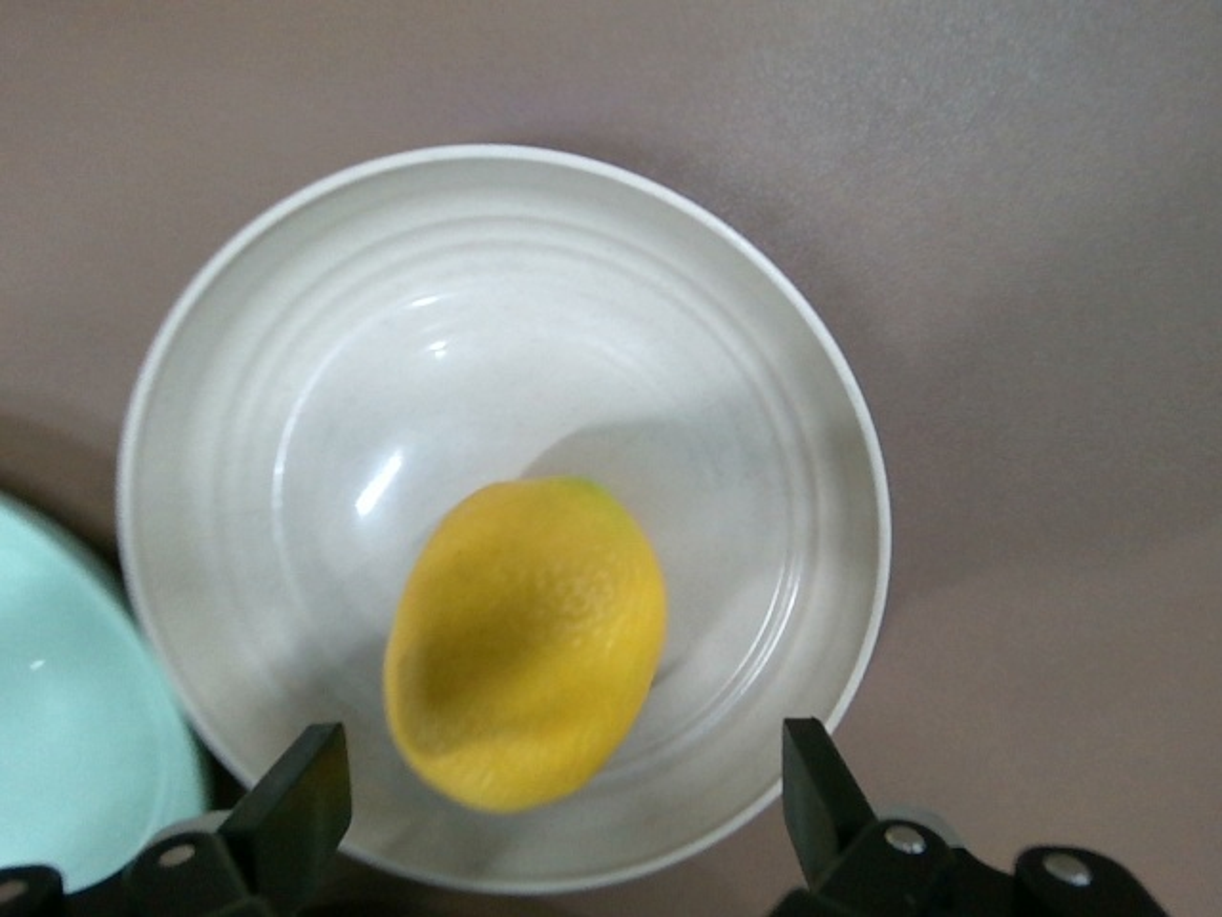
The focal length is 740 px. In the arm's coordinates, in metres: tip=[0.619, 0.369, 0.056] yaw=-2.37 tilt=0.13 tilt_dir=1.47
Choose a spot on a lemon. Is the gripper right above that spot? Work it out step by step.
Lemon: pixel (524, 650)
Spot straight below the gripper: (567, 730)
Error right in the picture ≈ -0.007 m
Error up in the picture ≈ 0.025 m
Picture right, in the arm's axes = (cos(yaw), sin(yaw)) = (cos(-2.37), sin(-2.37)) = (-0.717, -0.697)
Picture up, in the arm's axes = (-sin(yaw), cos(yaw)) = (0.697, -0.717)
Move = error right × picture right + error up × picture up = -0.007 × (-0.717, -0.697) + 0.025 × (0.697, -0.717) = (0.022, -0.013) m
New position = tip + move = (0.619, 0.369) + (0.022, -0.013) = (0.641, 0.356) m
Distance to move = √(0.022² + (-0.013)²) = 0.026 m
Lined up (within 0.02 m)? 0.026 ≥ 0.02, so no
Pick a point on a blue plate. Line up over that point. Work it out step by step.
Blue plate: pixel (100, 755)
Spot straight below the gripper: (567, 730)
Error right in the picture ≈ -0.156 m
Error up in the picture ≈ -0.042 m
Picture right, in the arm's axes = (cos(yaw), sin(yaw)) = (cos(-2.37), sin(-2.37)) = (-0.717, -0.697)
Picture up, in the arm's axes = (-sin(yaw), cos(yaw)) = (0.697, -0.717)
Move = error right × picture right + error up × picture up = -0.156 × (-0.717, -0.697) + (-0.042) × (0.697, -0.717) = (0.083, 0.139) m
New position = tip + move = (0.619, 0.369) + (0.083, 0.139) = (0.702, 0.508) m
Distance to move = √(0.083² + 0.139²) = 0.162 m
Already lined up (within 0.02 m)? 0.162 ≥ 0.02, so no
